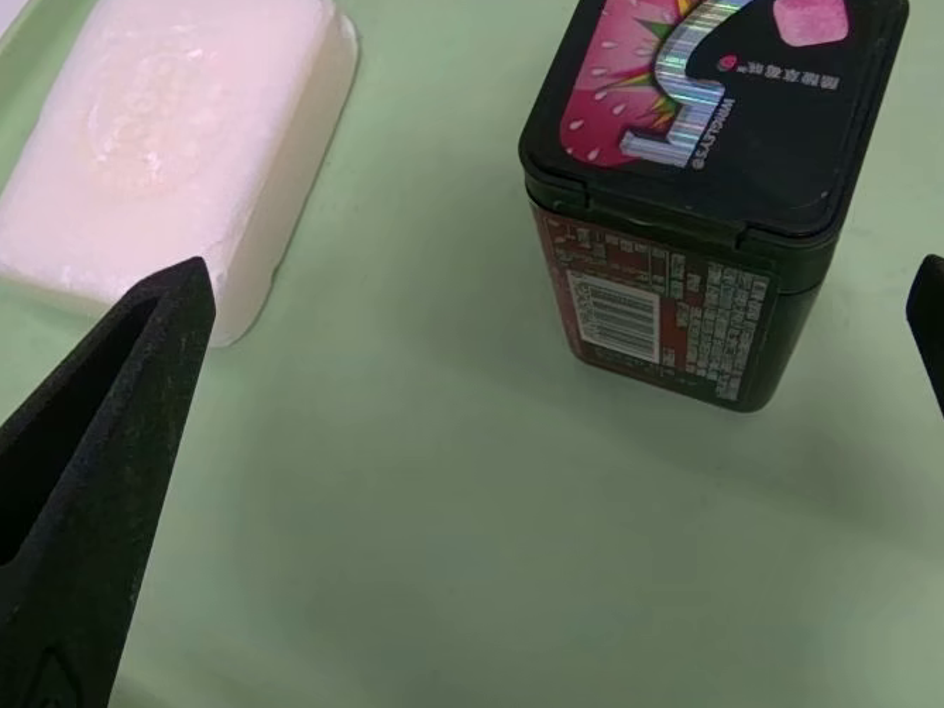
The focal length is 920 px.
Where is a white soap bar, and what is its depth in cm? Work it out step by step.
Position in the image: (172, 153)
Edges: (52, 89), (307, 192)
Apparent span = √((307 − 52)² + (192 − 89)²) = 275 px
True span ≈ 6.2 cm
Distance = focal length × true span / apparent span = 920 × 6.2 / 275 = 20.7 cm
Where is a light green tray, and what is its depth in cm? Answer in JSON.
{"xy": [536, 586], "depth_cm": 17.7}
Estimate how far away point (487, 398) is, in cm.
19.2
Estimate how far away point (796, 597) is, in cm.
16.8
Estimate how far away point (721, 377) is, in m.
0.16
